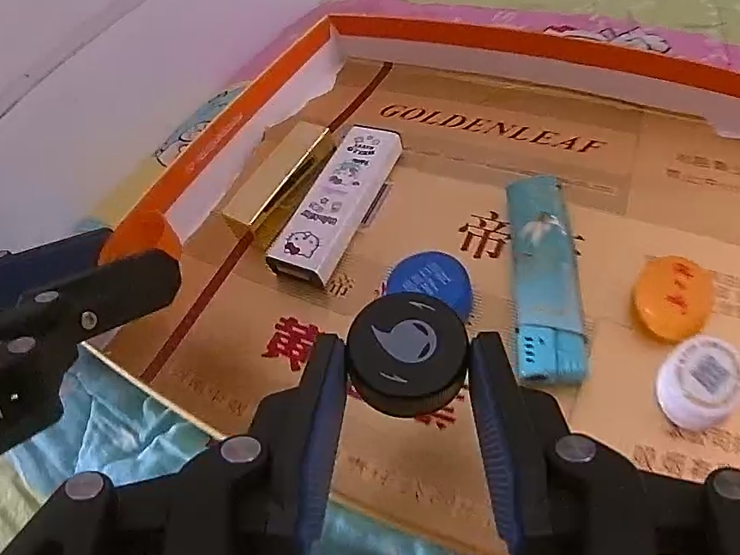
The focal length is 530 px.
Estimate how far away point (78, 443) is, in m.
0.165
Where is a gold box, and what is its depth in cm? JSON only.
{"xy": [278, 178], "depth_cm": 22.1}
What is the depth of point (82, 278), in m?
0.126
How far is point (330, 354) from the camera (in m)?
0.113
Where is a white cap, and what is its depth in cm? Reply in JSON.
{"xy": [704, 376], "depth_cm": 14.1}
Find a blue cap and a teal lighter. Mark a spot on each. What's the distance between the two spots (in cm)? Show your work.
Blue cap: pixel (432, 277), depth ≈ 18.1 cm
Teal lighter: pixel (540, 274), depth ≈ 17.6 cm
Offset across the image ≈ 3.7 cm
Depth offset = 18.1 - 17.6 = 0.5 cm
Total distance = sqrt(offset across the image^2 + depth offset^2) = sqrt(3.7^2 + 0.5^2) = 3.7 cm
